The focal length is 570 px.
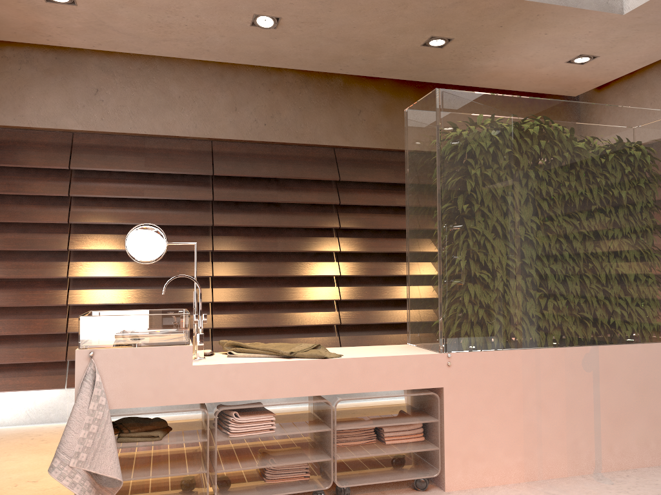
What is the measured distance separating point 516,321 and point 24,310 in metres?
3.22

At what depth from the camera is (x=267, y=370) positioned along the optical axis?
7.65 feet

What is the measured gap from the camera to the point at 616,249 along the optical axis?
284cm

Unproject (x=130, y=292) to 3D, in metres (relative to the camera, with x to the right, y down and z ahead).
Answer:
(-1.43, 0.32, 4.08)

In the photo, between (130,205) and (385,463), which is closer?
(385,463)

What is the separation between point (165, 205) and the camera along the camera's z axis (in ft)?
13.8

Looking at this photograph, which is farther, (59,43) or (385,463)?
(59,43)

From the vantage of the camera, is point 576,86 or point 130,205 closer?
point 130,205

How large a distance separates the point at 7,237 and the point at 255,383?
8.29 ft

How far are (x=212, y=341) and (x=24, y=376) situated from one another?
1270 millimetres

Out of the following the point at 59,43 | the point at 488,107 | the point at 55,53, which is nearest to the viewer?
the point at 488,107

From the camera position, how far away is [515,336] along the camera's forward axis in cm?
266

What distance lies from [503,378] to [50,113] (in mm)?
3456

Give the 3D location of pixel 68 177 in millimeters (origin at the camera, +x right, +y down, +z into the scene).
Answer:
(-1842, -493, 4028)

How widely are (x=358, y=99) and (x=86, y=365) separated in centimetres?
323

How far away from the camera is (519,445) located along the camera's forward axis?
264 centimetres

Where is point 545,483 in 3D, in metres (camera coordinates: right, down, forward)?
(0.99, 1.08, 2.63)

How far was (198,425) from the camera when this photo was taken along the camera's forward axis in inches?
97.2

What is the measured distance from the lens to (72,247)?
3.95 meters

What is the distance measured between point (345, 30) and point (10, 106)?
2.36 m

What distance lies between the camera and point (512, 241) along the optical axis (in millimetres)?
2678

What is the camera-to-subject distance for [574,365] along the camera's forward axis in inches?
108

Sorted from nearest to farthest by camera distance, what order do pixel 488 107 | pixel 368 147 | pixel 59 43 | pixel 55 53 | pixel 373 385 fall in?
1. pixel 373 385
2. pixel 488 107
3. pixel 59 43
4. pixel 55 53
5. pixel 368 147
